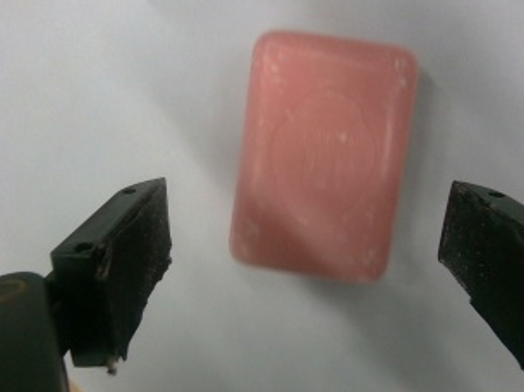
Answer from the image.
Prompt: Give me the width of the pink soap bar, please.
Response: 5.2 centimeters.

Prompt: How much length does the pink soap bar have?
Response: 7.5 centimeters.

Prompt: distance from camera to the pink soap bar?
Response: 11.7 centimeters.

